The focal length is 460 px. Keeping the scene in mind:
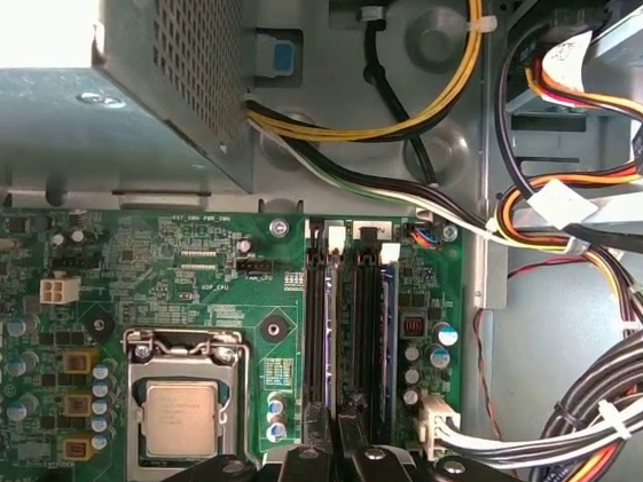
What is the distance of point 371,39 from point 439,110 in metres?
0.064

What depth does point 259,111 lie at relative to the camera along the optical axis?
17.8cm

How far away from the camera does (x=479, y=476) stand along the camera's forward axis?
94mm

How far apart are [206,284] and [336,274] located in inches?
2.20

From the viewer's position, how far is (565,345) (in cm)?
21.4

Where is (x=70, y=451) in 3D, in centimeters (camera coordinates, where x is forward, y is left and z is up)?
(18.6, 10.6, -8.9)

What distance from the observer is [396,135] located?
169 millimetres

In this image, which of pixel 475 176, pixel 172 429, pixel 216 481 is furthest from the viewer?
pixel 475 176

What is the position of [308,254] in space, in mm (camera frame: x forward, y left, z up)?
(189, 5, -6)

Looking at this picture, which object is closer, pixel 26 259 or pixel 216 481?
pixel 216 481

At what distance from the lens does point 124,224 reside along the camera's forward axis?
7.54 inches

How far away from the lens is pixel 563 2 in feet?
0.513

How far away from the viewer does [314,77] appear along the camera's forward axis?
0.671 ft

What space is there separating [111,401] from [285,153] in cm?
13.0

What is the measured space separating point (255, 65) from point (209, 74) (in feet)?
0.311

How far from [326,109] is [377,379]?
0.388 feet

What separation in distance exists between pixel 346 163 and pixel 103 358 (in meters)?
0.134

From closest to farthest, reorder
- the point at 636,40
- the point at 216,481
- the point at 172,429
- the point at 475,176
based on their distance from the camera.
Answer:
1. the point at 216,481
2. the point at 636,40
3. the point at 172,429
4. the point at 475,176

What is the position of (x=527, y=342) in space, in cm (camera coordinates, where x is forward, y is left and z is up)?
(21.2, -9.5, -4.7)

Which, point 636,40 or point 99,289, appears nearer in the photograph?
point 636,40

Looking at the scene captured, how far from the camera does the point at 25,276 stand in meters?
0.189

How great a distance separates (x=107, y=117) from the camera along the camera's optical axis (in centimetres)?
7.5
